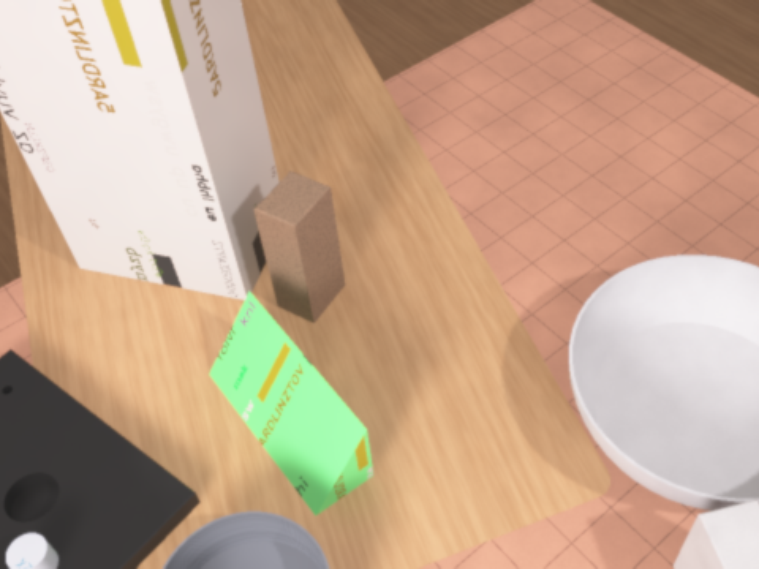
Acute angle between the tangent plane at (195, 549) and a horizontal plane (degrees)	88 deg
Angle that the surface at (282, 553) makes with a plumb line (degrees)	89 deg
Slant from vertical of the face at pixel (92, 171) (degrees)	0 deg
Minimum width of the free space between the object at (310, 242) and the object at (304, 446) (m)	0.02 meters
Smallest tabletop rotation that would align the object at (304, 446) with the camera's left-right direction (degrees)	54 deg
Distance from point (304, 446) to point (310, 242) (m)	0.10 meters
